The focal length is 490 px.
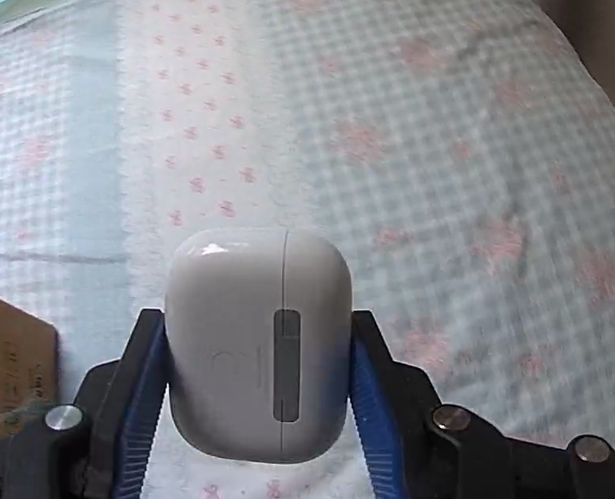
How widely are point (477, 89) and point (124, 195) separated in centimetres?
36.0

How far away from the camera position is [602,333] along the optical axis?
34.6 centimetres

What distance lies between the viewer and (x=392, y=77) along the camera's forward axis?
0.459 m

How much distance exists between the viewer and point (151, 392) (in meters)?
0.093

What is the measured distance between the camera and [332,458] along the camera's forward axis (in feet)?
1.134

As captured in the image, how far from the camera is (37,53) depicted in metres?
0.536

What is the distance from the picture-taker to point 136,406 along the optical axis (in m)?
0.080

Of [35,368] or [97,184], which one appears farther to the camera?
[97,184]

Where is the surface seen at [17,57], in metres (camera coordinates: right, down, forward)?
(-0.388, -0.254, 0.540)

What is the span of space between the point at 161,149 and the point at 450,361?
327 mm

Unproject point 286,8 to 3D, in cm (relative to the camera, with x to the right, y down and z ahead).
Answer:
(-2.0, -27.4, 51.2)

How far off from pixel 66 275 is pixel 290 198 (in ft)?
0.725

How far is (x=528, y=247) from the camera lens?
1.248 feet

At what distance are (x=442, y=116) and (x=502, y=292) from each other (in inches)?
6.82

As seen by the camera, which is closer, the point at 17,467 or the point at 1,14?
the point at 17,467

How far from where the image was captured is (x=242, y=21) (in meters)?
0.510

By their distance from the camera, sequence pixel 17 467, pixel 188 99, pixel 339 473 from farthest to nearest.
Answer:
pixel 188 99 > pixel 339 473 > pixel 17 467

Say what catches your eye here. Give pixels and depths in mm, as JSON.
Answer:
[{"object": "white earbud case", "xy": [260, 346], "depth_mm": 102}]
